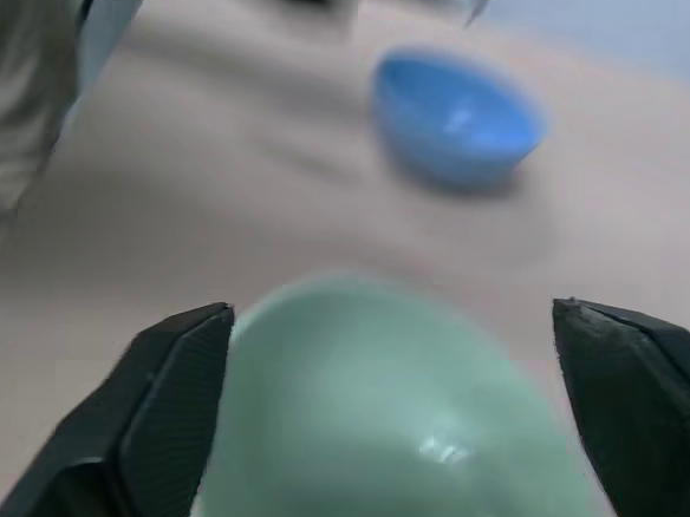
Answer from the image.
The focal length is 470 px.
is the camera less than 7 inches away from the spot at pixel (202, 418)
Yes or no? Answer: Yes.
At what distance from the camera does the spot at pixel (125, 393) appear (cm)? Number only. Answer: 6.3
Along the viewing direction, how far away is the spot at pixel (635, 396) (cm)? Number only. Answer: 7.0
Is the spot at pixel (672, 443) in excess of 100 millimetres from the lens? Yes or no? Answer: No.
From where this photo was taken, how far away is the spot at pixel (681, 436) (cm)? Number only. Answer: 6.1
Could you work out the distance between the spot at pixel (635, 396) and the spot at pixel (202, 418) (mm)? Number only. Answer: 70
